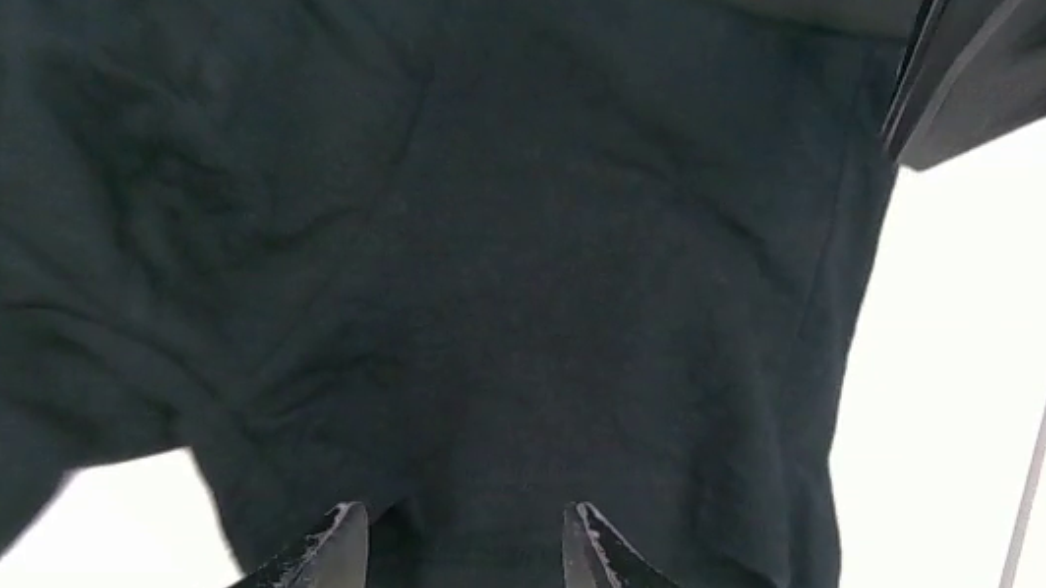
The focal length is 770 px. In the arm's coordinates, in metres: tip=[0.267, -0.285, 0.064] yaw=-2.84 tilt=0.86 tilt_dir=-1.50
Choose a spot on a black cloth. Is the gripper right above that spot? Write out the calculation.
Black cloth: pixel (461, 225)
Going straight down, the gripper lands at: (423, 482)
Error right in the image ≈ 0.009 m
Error up in the image ≈ 0.066 m
Image right, in the arm's axes = (cos(yaw), sin(yaw)) = (cos(-2.84), sin(-2.84)) = (-0.955, -0.297)
Image up, in the arm's axes = (-sin(yaw), cos(yaw)) = (0.297, -0.955)
Move = error right × image right + error up × image up = 0.009 × (-0.955, -0.297) + 0.066 × (0.297, -0.955) = (0.011, -0.066) m
Target = tip + move = (0.267, -0.285) + (0.011, -0.066) = (0.278, -0.351) m
Distance to move = √(0.011² + (-0.066)²) = 0.067 m
Lined up (within 0.02 m)? 0.067 ≥ 0.02, so no
